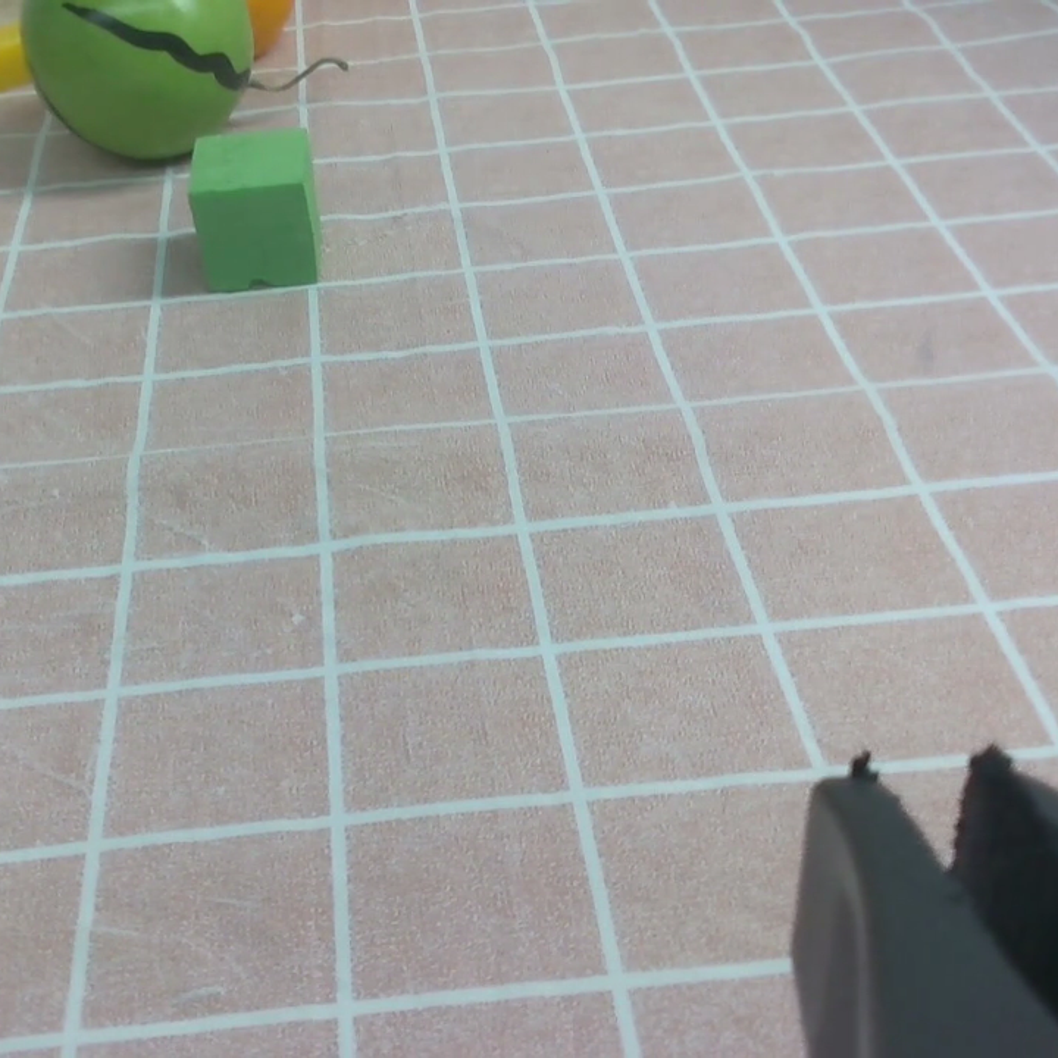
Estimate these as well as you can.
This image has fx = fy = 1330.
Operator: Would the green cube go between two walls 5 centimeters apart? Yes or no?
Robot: yes
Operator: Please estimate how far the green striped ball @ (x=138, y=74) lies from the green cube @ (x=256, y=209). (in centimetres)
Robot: 8.3
